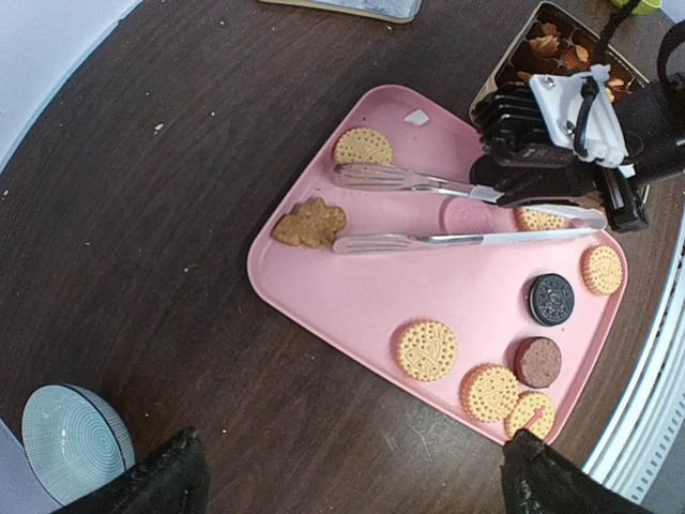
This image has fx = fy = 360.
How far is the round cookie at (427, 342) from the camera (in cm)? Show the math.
Physical size: about 4.5 cm
Opposite edges: (427, 321), (427, 380)
Size in pixels = 380 - 321 = 59 px
Distance = focal length * physical size / size in pixels = 360 * 4.5 / 59 = 27.5 cm
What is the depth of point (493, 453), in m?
0.269
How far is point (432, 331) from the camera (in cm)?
26.7
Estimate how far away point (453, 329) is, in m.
0.278
